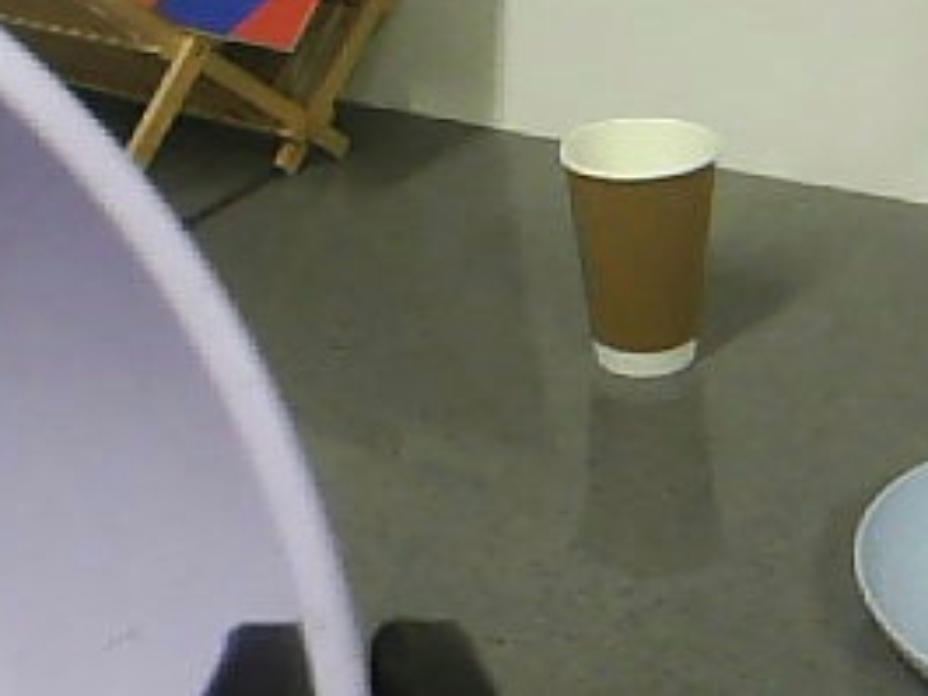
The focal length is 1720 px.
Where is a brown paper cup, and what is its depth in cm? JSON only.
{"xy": [639, 176], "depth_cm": 99.7}
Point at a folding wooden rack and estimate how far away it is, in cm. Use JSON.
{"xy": [99, 36], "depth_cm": 123.5}
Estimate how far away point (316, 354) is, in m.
1.06
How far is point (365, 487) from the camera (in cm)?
92.1
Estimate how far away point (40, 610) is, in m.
0.16
